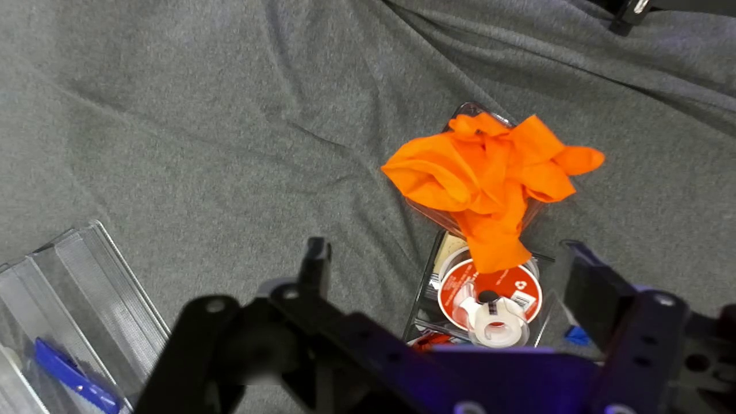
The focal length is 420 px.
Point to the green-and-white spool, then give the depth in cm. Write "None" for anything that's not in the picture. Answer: None
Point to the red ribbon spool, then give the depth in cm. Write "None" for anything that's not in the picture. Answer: <506, 281>, 42.1 cm
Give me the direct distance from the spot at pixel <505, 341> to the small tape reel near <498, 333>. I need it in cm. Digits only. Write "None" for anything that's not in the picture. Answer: 1.2
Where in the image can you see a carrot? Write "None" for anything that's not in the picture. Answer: None
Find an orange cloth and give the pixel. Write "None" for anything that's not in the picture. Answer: <491, 179>
